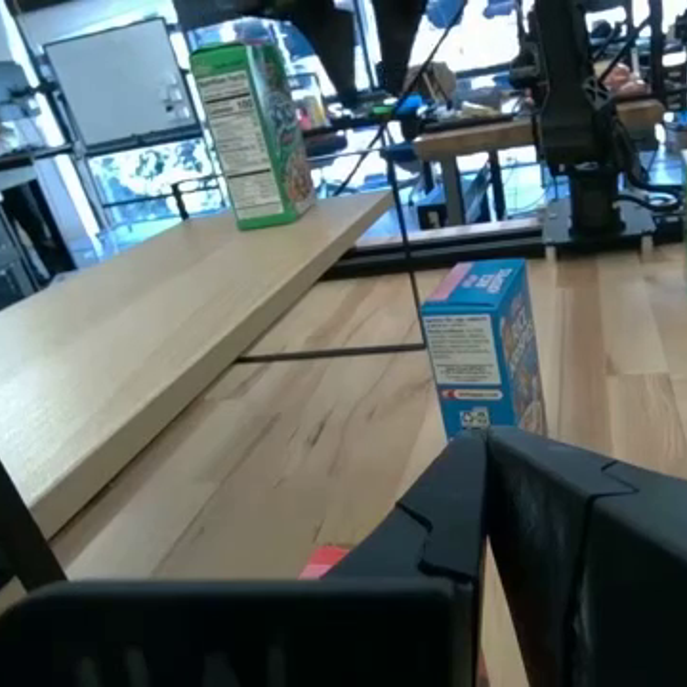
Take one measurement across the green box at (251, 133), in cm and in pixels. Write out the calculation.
Actual span ≈ 6.8 cm
Endpoints: (211, 144), (298, 121)
Span in the image = √((298 - 211)² + (144 - 121)²) = 90 px
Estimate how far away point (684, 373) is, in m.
0.450
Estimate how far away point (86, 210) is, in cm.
410.5
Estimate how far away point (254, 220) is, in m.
0.457
